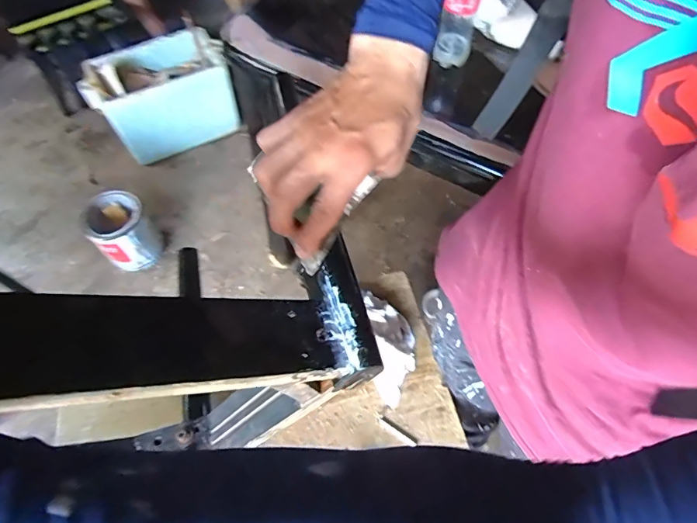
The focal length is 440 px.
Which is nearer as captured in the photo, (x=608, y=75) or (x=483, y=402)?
(x=608, y=75)

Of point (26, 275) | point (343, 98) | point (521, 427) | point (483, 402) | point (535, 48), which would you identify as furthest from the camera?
point (26, 275)

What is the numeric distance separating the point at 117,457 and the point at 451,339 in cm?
49.1

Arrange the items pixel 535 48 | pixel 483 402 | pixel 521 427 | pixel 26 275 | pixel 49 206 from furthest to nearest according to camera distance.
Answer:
pixel 49 206, pixel 26 275, pixel 483 402, pixel 521 427, pixel 535 48

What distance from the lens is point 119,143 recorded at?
5.576 feet

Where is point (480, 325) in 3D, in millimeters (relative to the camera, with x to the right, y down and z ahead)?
(142, 69, 469)

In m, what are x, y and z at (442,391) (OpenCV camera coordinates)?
(0.149, 0.205, 0.686)

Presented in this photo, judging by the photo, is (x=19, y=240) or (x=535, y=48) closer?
(x=535, y=48)

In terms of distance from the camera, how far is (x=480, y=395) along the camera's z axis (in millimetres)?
663

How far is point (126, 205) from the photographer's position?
4.201 ft

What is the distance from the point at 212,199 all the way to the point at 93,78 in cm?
50.9

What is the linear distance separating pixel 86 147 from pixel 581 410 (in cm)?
178.4

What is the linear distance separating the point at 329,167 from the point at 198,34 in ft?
4.55

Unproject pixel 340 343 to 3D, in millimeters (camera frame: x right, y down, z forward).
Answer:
(-7, 71, 377)

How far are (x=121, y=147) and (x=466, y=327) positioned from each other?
65.28 inches

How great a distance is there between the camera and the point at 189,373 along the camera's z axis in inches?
11.67

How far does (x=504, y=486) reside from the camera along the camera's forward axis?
0.16 meters

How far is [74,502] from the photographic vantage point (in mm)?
142

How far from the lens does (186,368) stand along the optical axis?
11.71 inches

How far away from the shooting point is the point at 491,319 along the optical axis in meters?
0.45

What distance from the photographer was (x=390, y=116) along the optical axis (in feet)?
1.02

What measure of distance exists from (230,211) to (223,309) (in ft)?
3.87
